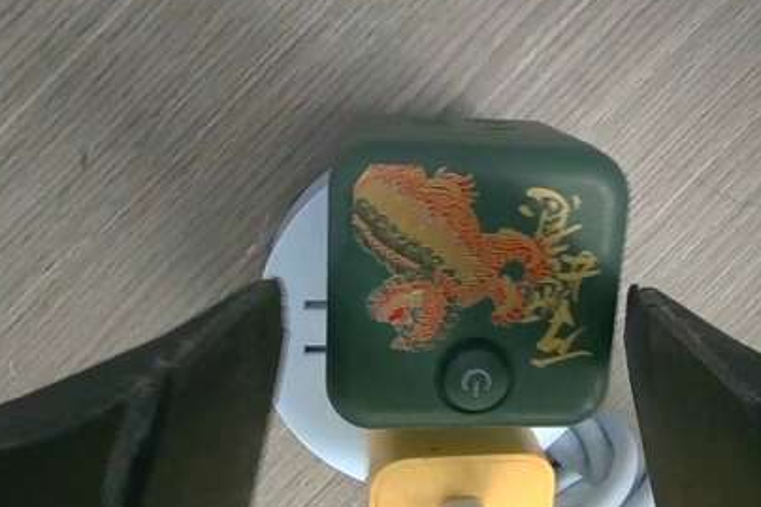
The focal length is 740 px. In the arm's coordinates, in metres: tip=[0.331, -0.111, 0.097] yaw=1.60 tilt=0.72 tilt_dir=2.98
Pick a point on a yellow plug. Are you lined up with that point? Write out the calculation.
Yellow plug: at (420, 470)
Spot straight below the gripper: (450, 304)
Gap right in the picture ≈ -0.005 m
Gap up in the picture ≈ -0.039 m
Picture right, in the arm's axes = (cos(yaw), sin(yaw)) = (cos(1.60), sin(1.60)) = (-0.029, 1.000)
Picture up, in the arm's axes = (-sin(yaw), cos(yaw)) = (-1.000, -0.029)
Move = gap right * picture right + gap up * picture up = -0.005 * (-0.029, 1.000) + (-0.039) * (-1.000, -0.029) = (0.039, -0.004) m
New position = tip + move = (0.331, -0.111) + (0.039, -0.004) = (0.370, -0.115) m
Distance to move = sqrt(0.039^2 + (-0.004)^2) = 0.039 m
Lined up (within 0.02 m)? 0.039 >= 0.02, so no
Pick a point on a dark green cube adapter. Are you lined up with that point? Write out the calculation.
Dark green cube adapter: at (475, 230)
Spot straight below the gripper: (450, 304)
Gap right in the picture ≈ 0.003 m
Gap up in the picture ≈ 0.018 m
Picture right, in the arm's axes = (cos(yaw), sin(yaw)) = (cos(1.60), sin(1.60)) = (-0.029, 1.000)
Picture up, in the arm's axes = (-sin(yaw), cos(yaw)) = (-1.000, -0.029)
Move = gap right * picture right + gap up * picture up = 0.003 * (-0.029, 1.000) + 0.018 * (-1.000, -0.029) = (-0.018, 0.002) m
New position = tip + move = (0.331, -0.111) + (-0.018, 0.002) = (0.313, -0.109) m
Distance to move = sqrt((-0.018)^2 + 0.002^2) = 0.018 m
Lined up (within 0.02 m)? 0.018 < 0.02, so yes
